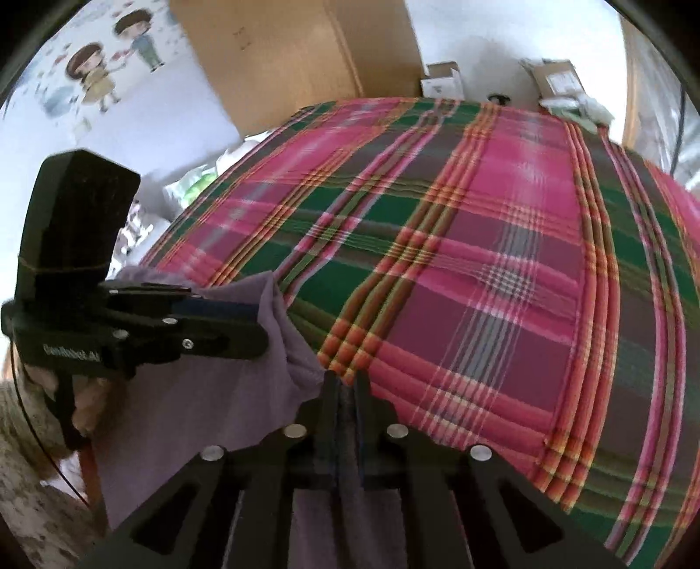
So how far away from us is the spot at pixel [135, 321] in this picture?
9 cm
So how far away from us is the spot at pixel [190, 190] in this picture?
63 cm
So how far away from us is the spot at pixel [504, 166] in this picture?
19 cm
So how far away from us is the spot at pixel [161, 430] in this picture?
14 cm
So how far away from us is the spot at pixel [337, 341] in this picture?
15 cm
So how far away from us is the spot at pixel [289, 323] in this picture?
16 cm
